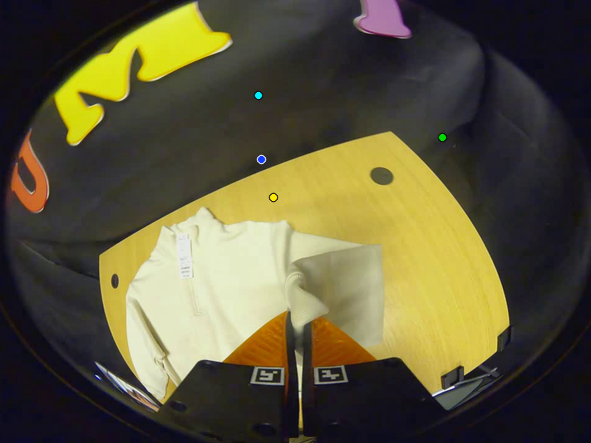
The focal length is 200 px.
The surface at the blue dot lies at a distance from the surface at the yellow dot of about 12 cm.
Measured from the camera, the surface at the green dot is 53 cm away.
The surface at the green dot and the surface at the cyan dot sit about 66 cm from each other.
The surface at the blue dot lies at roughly 47 cm from the camera.
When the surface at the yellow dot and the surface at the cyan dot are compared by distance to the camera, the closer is the surface at the cyan dot.
